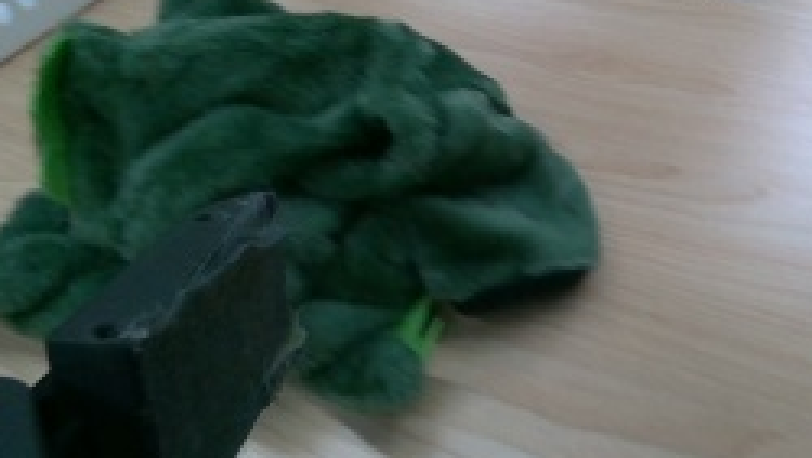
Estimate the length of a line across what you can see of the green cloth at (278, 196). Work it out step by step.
True span: about 16.9 cm
Edges: (37, 128), (574, 280)
Span in the image = sqrt((574 - 37)^2 + (280 - 128)^2) = 558 px
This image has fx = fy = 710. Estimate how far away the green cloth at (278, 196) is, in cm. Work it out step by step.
Depth = focal length * true span / span in the image = 710 * 16.9 / 558 = 21.5 cm
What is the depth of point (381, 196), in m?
0.201
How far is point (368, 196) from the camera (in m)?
0.200
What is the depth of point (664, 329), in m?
0.219
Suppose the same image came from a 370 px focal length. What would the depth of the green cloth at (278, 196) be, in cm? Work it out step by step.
Depth = focal length * true span / span in the image = 370 * 16.9 / 558 = 11.2 cm
